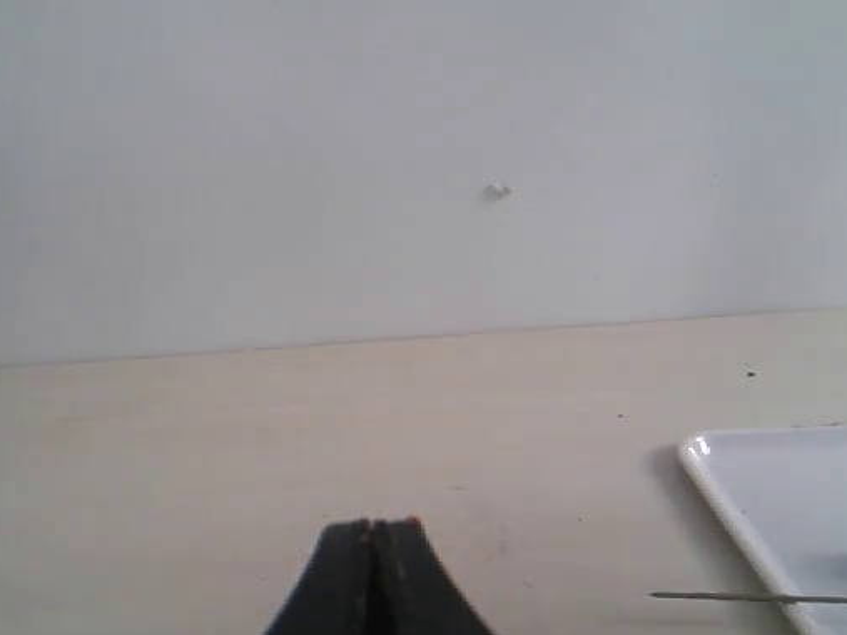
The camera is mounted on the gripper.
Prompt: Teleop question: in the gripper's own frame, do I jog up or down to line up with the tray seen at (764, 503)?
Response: down

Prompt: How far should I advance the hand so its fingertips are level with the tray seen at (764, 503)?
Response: about 12.4 inches

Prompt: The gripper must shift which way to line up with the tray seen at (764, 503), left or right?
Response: right

